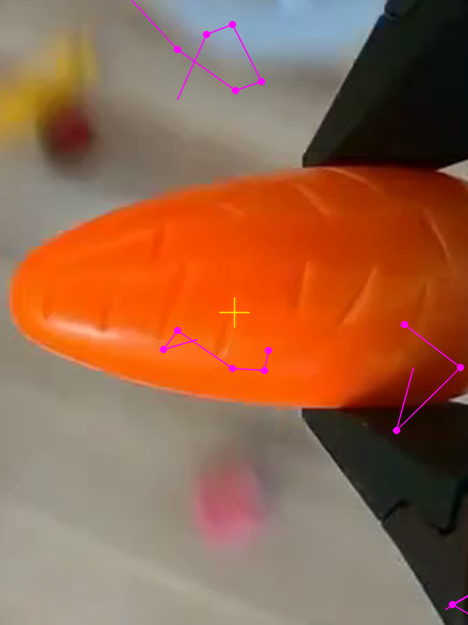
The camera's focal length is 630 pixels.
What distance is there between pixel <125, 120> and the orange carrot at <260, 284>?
Approximately 21.6 centimetres.
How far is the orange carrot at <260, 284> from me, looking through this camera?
Approximately 8.5 centimetres.
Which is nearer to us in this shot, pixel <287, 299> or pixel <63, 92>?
Pixel <287, 299>.
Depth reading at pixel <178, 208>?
Approximately 8.9 centimetres.
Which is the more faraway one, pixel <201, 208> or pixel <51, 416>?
Pixel <51, 416>.
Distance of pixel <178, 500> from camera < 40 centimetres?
Yes.
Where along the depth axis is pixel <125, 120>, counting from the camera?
Approximately 27.8 centimetres.
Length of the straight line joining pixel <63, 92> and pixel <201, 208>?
Approximately 22.1 centimetres.
